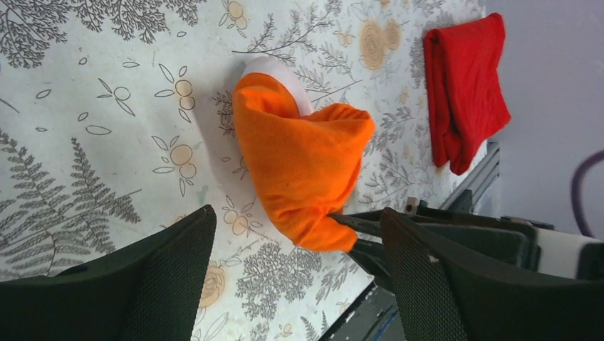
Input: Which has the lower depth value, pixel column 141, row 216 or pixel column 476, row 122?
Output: Pixel column 141, row 216 is in front.
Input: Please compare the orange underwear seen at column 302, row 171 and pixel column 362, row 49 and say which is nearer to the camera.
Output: Looks like the orange underwear seen at column 302, row 171.
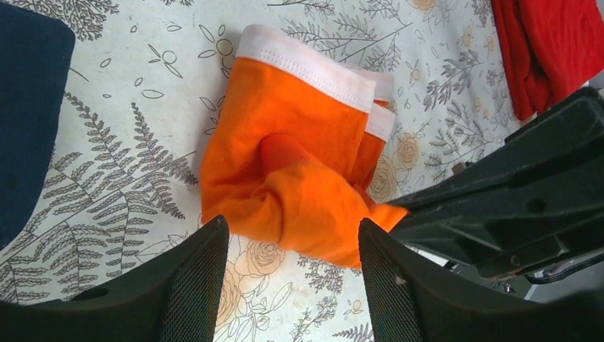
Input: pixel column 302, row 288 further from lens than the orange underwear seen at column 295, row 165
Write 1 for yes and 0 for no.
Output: 1
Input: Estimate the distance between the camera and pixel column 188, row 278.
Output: Its depth is about 0.094m.
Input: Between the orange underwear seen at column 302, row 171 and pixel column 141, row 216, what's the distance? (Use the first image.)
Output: I'd say 0.087m.
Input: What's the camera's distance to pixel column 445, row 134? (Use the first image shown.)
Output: It's about 0.397m away.
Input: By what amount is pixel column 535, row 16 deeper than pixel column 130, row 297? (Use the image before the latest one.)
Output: My estimate is 0.456m.
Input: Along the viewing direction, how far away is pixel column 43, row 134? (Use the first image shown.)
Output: Approximately 0.127m.
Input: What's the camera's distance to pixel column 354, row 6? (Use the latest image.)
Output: The camera is 0.256m from pixel column 354, row 6.
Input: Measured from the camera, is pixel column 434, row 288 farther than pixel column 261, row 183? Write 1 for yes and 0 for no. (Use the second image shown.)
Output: 0
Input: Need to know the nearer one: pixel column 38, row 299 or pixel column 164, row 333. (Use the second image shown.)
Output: Looks like pixel column 164, row 333.
